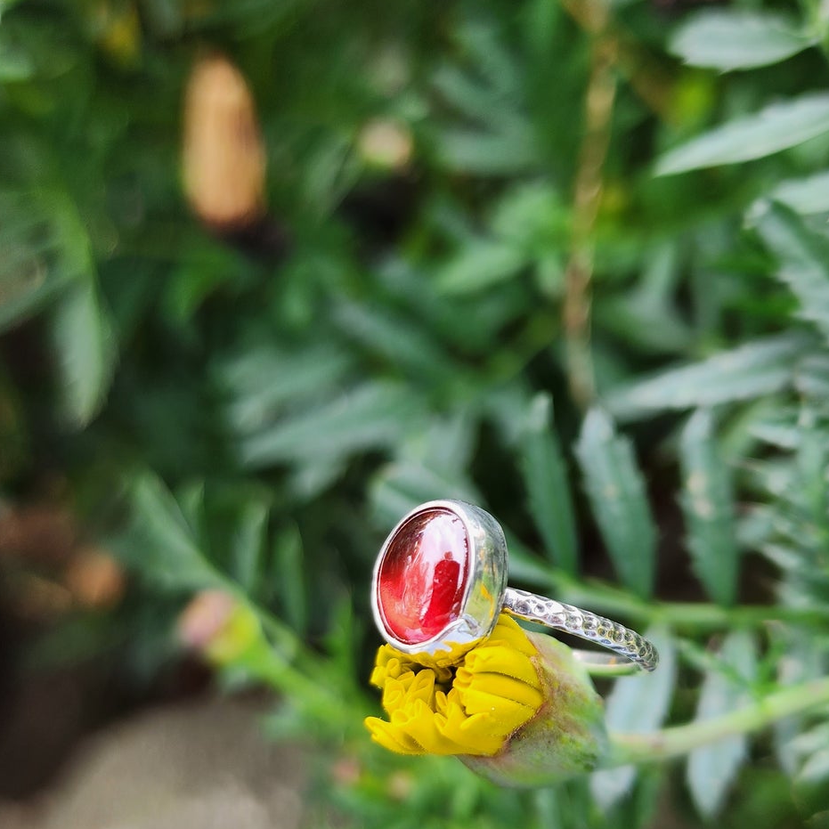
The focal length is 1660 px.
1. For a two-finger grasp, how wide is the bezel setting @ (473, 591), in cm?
0.9
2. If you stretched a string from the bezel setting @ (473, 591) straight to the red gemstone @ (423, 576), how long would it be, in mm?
5
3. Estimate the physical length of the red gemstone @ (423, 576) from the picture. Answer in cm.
1.0
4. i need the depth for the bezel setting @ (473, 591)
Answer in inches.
4.6
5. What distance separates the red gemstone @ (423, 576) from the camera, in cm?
12.0
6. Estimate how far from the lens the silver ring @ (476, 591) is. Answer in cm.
11.8
